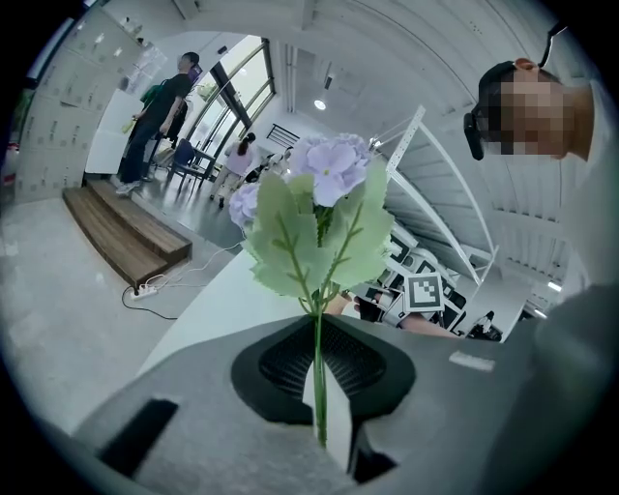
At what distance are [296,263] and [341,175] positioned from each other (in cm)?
6.8

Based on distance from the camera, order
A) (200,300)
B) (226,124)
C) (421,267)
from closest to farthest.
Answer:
(200,300), (421,267), (226,124)

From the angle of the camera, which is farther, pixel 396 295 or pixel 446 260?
pixel 446 260

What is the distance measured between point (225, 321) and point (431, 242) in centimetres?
166.4

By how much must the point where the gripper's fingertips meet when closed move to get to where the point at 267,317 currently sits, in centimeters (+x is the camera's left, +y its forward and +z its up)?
(11.1, 18.9, -10.7)

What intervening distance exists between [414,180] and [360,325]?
1.674 meters

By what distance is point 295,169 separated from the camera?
0.100 m

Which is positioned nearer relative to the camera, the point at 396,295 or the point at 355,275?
the point at 355,275

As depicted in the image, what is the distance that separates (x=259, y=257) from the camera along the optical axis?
0.311 feet

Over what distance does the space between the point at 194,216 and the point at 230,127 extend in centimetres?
374.9

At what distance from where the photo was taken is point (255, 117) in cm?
410.9

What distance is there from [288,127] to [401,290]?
675.1 cm

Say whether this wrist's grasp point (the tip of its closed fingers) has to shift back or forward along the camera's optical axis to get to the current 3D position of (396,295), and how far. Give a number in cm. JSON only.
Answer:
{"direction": "forward", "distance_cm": 12.0}

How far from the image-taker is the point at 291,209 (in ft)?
0.282

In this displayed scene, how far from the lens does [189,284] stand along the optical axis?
1053mm

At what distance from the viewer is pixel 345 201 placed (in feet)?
0.302

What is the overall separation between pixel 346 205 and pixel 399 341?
86 mm

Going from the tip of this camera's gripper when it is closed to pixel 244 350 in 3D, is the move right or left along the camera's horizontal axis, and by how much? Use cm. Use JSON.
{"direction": "left", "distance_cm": 4.2}

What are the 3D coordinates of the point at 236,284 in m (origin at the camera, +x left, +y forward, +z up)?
(0.196, 0.339, -0.098)

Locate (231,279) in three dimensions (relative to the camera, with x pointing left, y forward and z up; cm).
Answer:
(21.2, 34.4, -8.8)

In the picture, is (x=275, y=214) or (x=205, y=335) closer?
(x=275, y=214)

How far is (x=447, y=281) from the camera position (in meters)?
1.196

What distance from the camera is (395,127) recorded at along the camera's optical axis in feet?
2.734

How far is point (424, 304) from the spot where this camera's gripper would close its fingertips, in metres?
0.187

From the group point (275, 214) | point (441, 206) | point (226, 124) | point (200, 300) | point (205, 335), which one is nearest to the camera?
point (275, 214)

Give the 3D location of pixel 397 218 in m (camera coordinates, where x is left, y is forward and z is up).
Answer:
(-0.846, 1.353, 0.286)

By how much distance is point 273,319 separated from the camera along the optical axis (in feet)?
0.991
